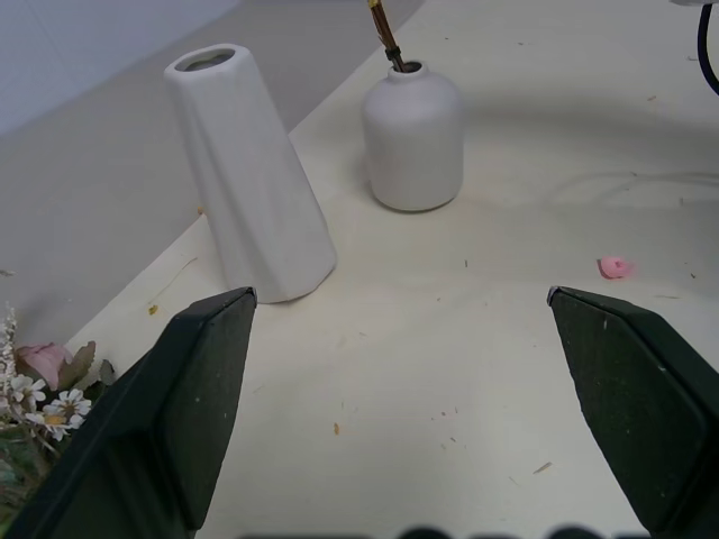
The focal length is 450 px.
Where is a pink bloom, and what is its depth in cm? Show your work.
Pixel: (46, 358)
Edge pixels: (36, 370), (59, 345)
Apparent size = √((59 − 36)² + (370 − 345)²) = 34 px
True size ≈ 1.8 cm
Distance = focal length × true size ÷ apparent size = 450 × 1.8 ÷ 34 = 23.8 cm
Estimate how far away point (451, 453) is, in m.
0.21
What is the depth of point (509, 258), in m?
0.29
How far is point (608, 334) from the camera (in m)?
0.08
